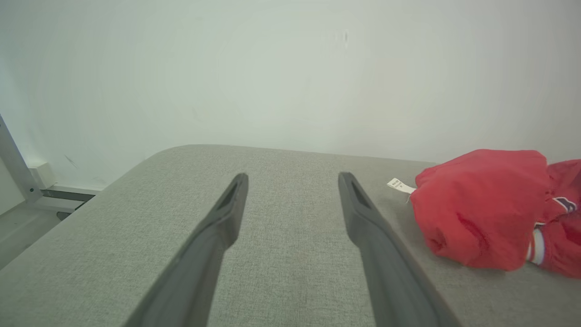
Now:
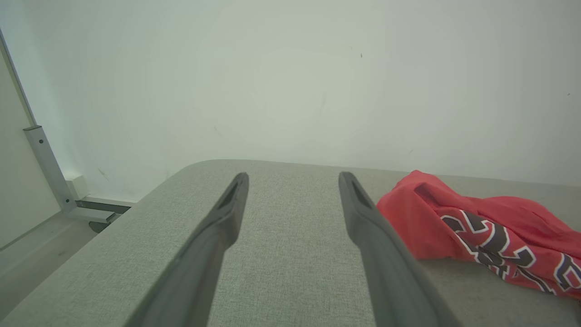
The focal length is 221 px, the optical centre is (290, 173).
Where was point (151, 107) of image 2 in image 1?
[121, 88]
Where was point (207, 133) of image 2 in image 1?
[182, 117]
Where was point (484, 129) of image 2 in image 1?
[466, 117]
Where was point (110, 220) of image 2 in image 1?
[76, 210]
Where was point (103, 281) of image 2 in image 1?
[56, 276]
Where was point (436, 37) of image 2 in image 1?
[422, 21]
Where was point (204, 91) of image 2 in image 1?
[178, 70]
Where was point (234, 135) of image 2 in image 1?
[212, 119]
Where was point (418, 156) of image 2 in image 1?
[400, 143]
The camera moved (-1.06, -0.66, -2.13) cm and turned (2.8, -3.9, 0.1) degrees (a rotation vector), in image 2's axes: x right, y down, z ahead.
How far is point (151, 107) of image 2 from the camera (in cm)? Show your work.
Match in image 1: (121, 88)
Lens distortion: small
With the camera's turn undone = (121, 88) rotated by (-2.8, 3.9, -0.1) degrees = (146, 104)
Parallax in x = 146 - 151 = -5 px, too small to triangulate
Estimated depth ≈ 67.7 cm
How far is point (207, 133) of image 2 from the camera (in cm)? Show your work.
Match in image 1: (182, 117)
Lens distortion: small
With the camera's turn undone = (182, 117) rotated by (-2.8, 3.9, -0.1) degrees = (201, 130)
Parallax in x = 201 - 207 = -6 px, too small to triangulate
Estimated depth ≈ 69.0 cm
